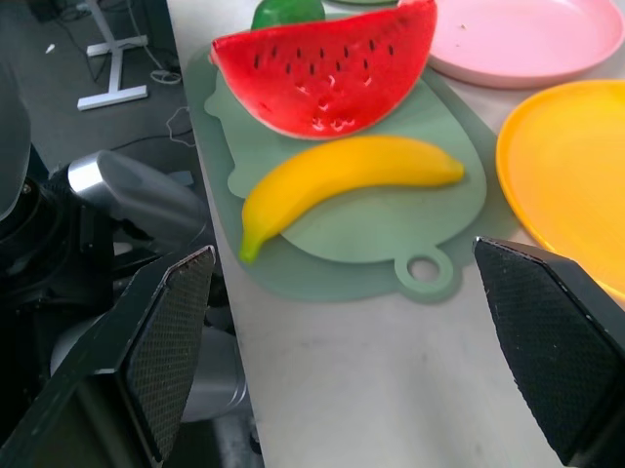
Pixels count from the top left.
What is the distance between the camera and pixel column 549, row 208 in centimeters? Approximately 24.9 centimetres.
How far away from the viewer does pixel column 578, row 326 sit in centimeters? I'd say 6.4 centimetres.
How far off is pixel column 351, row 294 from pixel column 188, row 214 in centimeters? About 39.6 centimetres.
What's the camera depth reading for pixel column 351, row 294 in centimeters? About 23.4 centimetres.
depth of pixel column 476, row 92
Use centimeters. 32.8 centimetres.
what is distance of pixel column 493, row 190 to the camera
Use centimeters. 27.0 centimetres or so.
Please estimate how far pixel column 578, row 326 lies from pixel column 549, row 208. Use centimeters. Around 21.8 centimetres, point to point.
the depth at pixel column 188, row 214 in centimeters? The camera is 56.7 centimetres from pixel column 188, row 214.
